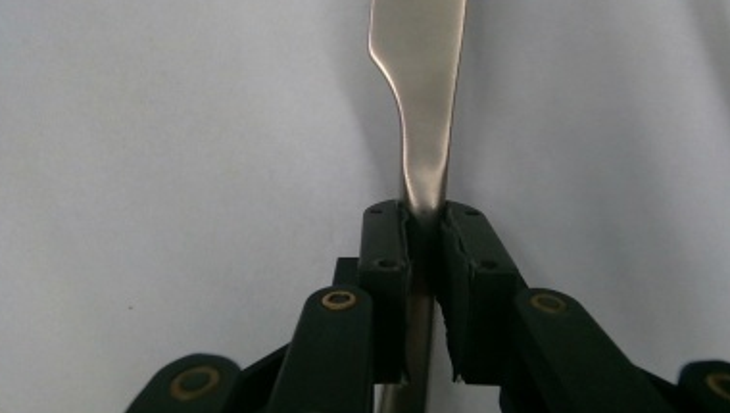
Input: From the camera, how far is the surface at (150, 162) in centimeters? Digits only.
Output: 12.0
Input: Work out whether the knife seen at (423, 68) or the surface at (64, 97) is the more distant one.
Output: surface at (64, 97)
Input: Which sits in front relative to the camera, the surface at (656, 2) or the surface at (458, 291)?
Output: surface at (458, 291)
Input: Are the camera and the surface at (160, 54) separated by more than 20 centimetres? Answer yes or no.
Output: no
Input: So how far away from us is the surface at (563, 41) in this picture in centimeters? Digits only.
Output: 11.3
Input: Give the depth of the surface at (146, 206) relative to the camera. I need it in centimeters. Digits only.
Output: 12.1
